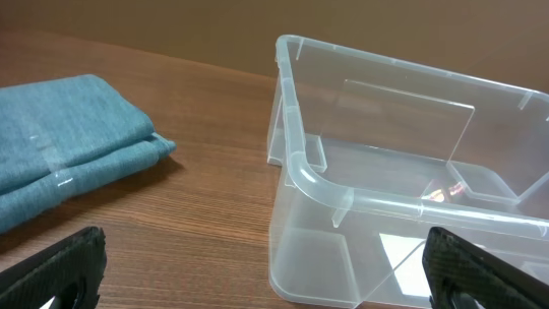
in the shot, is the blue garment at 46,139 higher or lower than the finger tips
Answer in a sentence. The blue garment at 46,139 is higher in the shot.
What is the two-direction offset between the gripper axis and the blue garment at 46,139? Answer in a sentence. Move the gripper 20.0 cm to the left and 6.9 cm down.
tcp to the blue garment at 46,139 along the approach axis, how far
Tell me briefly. 19.0 cm.
